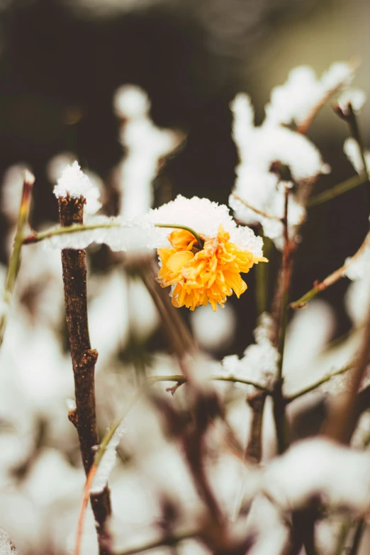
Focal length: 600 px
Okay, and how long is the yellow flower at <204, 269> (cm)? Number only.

3.7

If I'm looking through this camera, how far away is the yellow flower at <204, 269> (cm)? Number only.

21.1

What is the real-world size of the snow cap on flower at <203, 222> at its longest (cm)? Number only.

4.1

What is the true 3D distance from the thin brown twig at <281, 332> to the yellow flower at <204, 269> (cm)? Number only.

3.9

